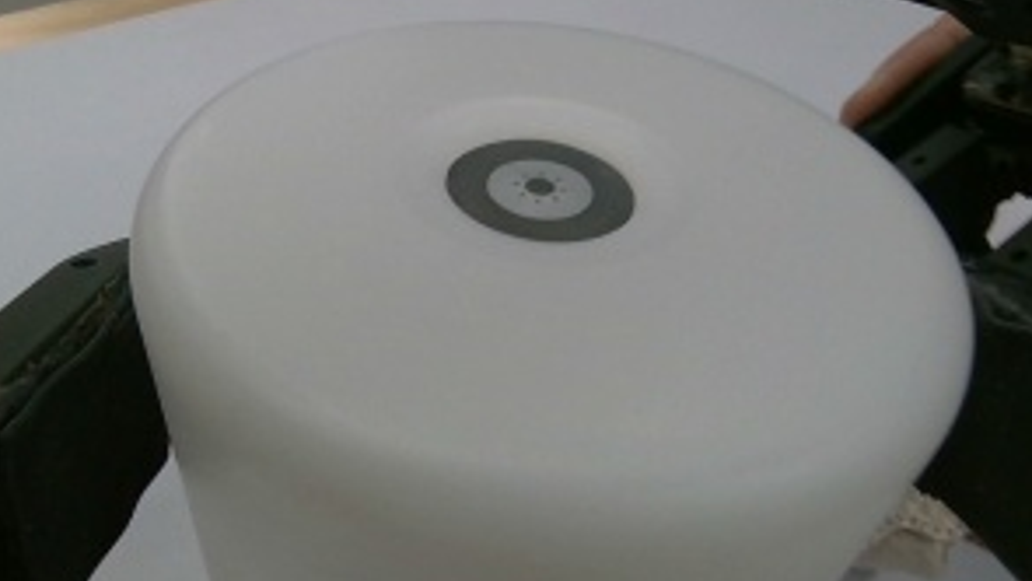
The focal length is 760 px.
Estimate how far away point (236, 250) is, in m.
0.061
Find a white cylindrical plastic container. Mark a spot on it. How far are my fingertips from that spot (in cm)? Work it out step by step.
Where the fingertips would meet: pixel (505, 273), depth ≈ 11.2 cm
White cylindrical plastic container: pixel (554, 365), depth ≈ 5.4 cm
Forward = object depth - fingertip depth = 5.4 - 11.2 = -5.8 cm
Right of the fingertips ≈ -0.2 cm
Down from the fingertips ≈ 0.6 cm
Straight-line distance = sqrt(forward^2 + right^2 + down^2) = sqrt((-5.8)^2 + (-0.2)^2 + 0.6^2) = 5.8 cm
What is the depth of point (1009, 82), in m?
0.152
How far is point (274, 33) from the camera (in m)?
0.386
